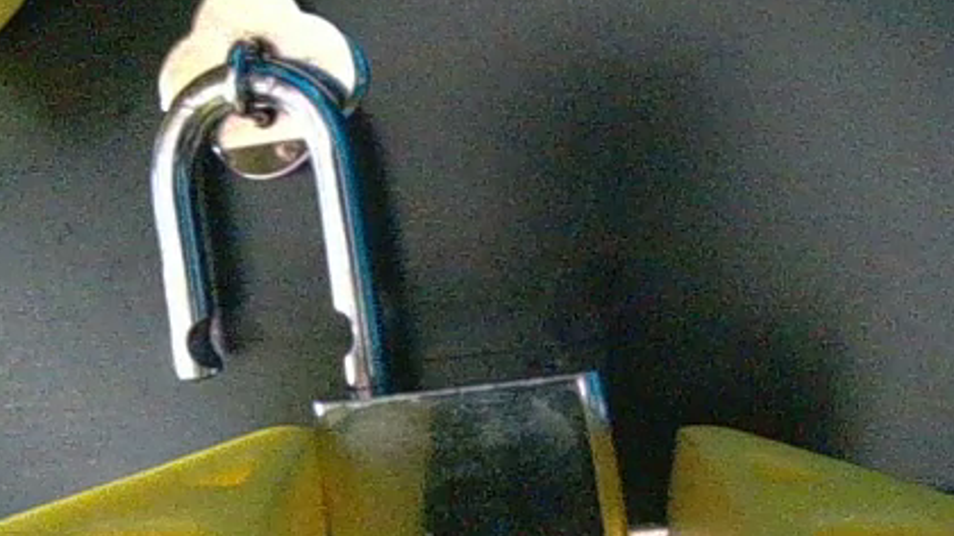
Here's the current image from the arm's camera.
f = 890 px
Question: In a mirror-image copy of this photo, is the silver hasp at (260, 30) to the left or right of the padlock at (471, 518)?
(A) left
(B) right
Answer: B

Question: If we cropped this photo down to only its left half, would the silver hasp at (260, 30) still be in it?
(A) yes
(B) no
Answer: A

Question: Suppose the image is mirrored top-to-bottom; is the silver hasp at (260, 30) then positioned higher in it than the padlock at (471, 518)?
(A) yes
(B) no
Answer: B

